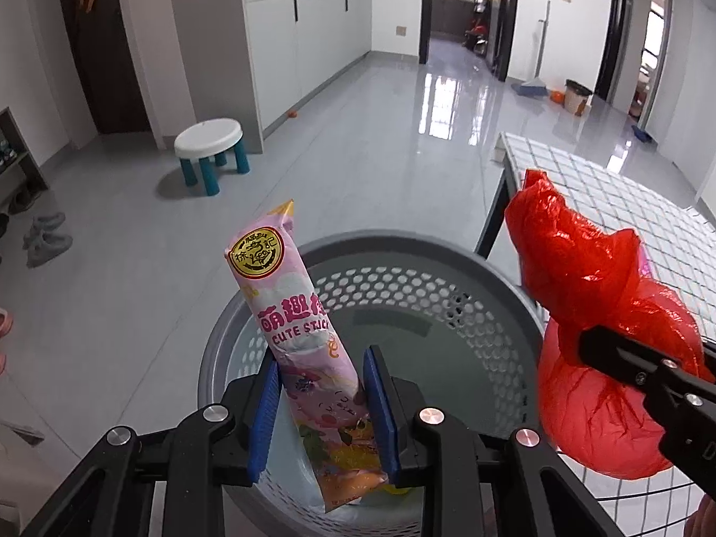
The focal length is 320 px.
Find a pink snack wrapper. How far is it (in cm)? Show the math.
Location: (324, 389)
Opposite edges: (280, 367), (341, 344)
Apparent size = sqrt((341 - 280)**2 + (367 - 344)**2) = 65 px
True size ~ 2.3 cm
Depth = focal length * true size / apparent size = 320 * 2.3 / 65 = 11.3 cm
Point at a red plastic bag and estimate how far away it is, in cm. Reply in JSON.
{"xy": [579, 272], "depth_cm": 8.8}
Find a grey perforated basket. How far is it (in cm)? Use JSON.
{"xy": [453, 329], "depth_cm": 31.1}
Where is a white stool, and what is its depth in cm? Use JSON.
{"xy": [210, 138], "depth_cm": 100.9}
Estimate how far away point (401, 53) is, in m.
2.44
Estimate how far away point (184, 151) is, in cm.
98.8
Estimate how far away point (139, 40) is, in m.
0.98
